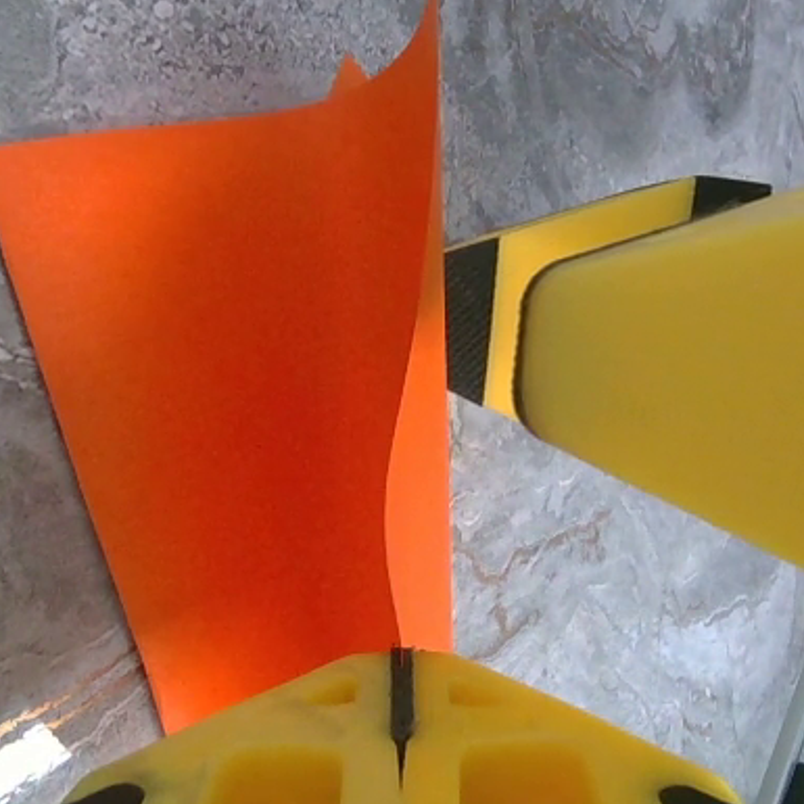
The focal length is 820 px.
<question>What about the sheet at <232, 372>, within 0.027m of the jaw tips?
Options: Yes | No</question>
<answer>No</answer>
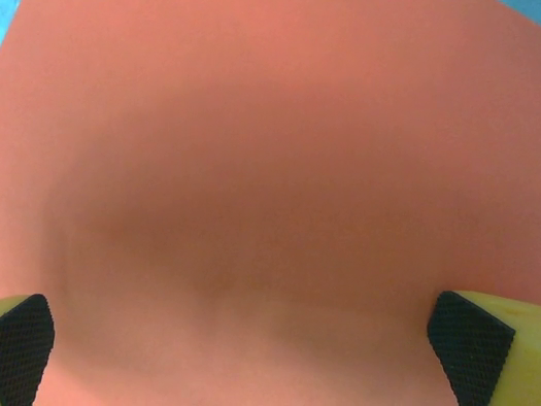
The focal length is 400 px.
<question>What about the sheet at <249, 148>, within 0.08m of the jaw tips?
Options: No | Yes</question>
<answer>Yes</answer>
